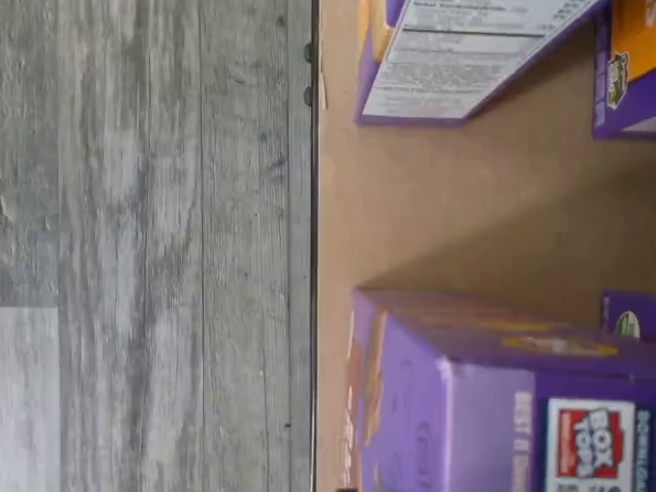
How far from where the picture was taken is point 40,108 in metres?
0.360

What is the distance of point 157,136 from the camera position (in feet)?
1.188

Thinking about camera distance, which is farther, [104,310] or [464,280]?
[104,310]

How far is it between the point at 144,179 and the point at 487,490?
11.86 inches

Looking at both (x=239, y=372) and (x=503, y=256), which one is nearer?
(x=503, y=256)

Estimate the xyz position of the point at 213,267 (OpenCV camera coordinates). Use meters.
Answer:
(-0.063, 0.012, 0.363)

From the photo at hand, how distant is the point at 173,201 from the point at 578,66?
0.697 ft

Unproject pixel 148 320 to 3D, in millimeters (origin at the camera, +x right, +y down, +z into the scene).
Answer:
(-97, 40, 362)

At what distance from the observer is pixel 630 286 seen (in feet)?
0.969

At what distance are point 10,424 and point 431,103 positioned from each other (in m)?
0.279

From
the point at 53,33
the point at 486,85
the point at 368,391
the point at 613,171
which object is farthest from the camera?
the point at 53,33

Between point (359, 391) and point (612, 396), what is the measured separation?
0.391 feet

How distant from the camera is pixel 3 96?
35.9cm

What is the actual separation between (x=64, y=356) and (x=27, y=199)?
0.086 m

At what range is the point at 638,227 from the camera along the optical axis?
295 mm

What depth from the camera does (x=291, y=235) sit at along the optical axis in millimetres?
365

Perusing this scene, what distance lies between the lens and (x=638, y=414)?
0.316ft

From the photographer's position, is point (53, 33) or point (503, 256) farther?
point (53, 33)

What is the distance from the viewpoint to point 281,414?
0.364m

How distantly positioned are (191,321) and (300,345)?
2.40 inches

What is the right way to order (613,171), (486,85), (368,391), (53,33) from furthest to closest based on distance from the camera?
(53,33) → (613,171) → (486,85) → (368,391)

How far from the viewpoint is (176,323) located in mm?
363

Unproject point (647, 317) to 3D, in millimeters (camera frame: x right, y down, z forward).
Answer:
(124, 28, 257)
